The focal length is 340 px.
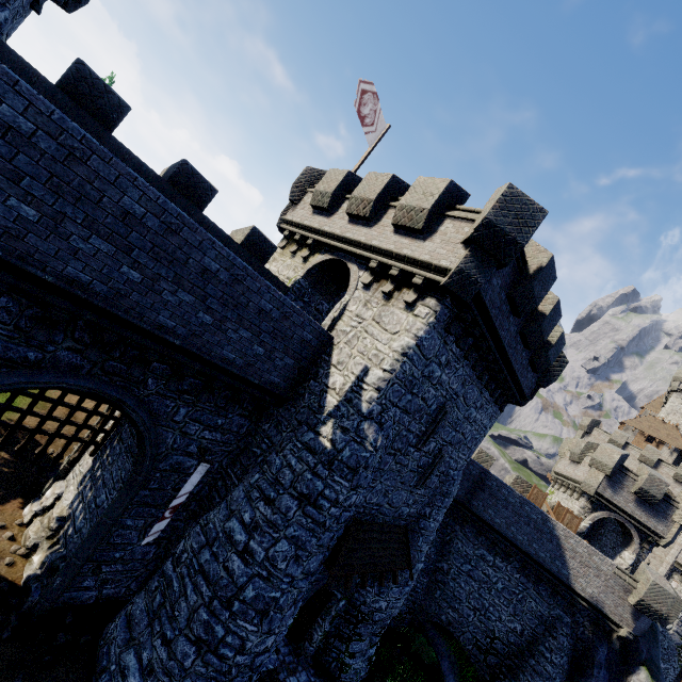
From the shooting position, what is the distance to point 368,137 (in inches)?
640

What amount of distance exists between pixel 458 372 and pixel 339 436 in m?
5.12

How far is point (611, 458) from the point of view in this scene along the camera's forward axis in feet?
77.8

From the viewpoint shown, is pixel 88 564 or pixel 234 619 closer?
pixel 234 619

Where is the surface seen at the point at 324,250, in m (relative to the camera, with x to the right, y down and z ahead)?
(-0.68, -3.73, 14.11)

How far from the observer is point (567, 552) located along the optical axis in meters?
19.8

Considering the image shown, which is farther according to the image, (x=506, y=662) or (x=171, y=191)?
(x=506, y=662)

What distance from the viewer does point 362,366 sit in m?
10.4

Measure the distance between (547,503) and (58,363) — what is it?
93.3ft

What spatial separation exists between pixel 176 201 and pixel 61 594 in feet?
38.0

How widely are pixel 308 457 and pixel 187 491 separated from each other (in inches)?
143

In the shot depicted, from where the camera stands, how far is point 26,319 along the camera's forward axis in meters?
6.78

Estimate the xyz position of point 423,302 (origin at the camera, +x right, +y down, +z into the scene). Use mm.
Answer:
(2473, -1165, 10211)

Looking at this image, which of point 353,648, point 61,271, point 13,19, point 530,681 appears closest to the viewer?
point 61,271

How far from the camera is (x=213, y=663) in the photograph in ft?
27.7

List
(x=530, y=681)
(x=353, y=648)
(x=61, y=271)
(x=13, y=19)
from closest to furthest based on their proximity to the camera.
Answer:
(x=61, y=271)
(x=13, y=19)
(x=353, y=648)
(x=530, y=681)

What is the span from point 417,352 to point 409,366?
0.46 metres

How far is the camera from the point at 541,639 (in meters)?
19.5

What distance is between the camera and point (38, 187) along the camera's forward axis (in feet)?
19.0

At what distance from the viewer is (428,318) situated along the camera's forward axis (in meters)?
9.95

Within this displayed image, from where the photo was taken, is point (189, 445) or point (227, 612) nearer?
point (227, 612)

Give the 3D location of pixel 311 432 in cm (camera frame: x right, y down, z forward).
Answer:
(-88, 272, 1019)

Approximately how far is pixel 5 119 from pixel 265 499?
31.2 feet
